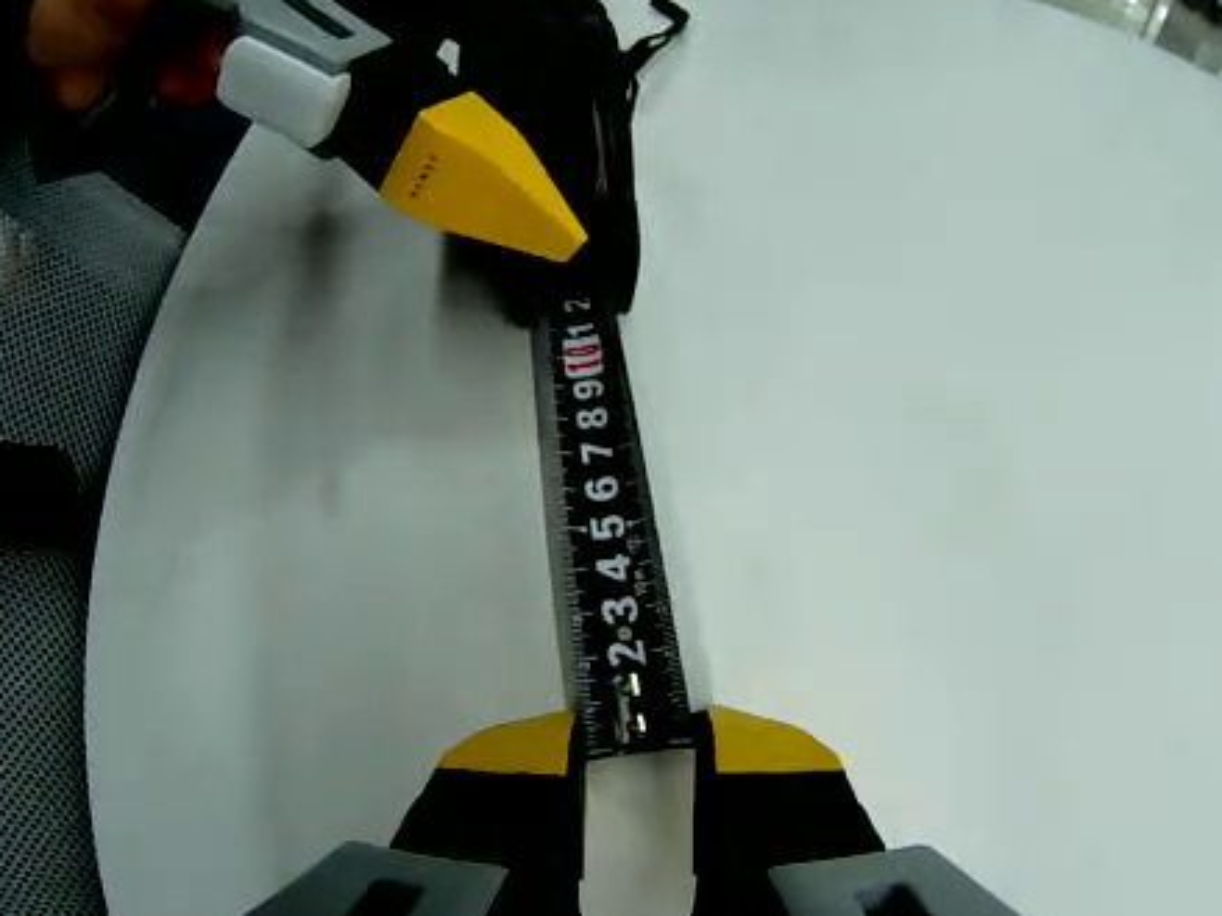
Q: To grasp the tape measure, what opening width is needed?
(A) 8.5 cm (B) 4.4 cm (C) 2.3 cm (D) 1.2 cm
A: (C) 2.3 cm
